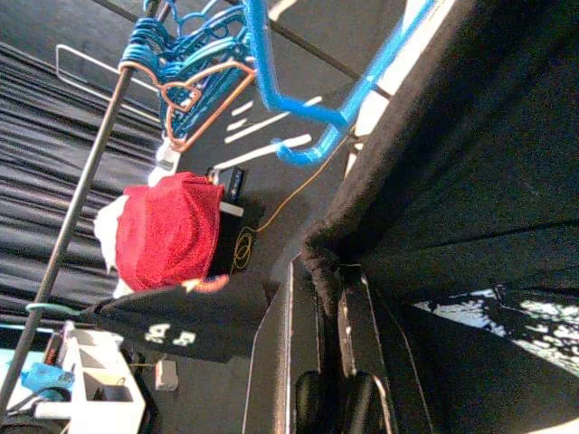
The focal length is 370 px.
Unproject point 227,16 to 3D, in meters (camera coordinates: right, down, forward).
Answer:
(-0.111, -0.334, 0.615)

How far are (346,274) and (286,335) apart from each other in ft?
0.066

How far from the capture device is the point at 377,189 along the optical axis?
0.257 ft

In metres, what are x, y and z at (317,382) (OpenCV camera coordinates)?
(0.004, 0.031, 0.068)

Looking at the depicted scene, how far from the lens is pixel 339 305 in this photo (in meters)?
0.077

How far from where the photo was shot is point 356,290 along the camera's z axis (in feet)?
0.257

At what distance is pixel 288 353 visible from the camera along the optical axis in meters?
0.068

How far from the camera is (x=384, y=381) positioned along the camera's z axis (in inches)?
2.49

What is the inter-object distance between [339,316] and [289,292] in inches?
0.47

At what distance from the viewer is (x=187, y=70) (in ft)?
2.122

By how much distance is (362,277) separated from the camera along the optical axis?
82 millimetres

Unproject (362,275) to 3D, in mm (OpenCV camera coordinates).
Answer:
(16, 14, 83)

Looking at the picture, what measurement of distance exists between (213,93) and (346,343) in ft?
2.251

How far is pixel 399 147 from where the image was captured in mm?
75

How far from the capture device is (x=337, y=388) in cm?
6.7
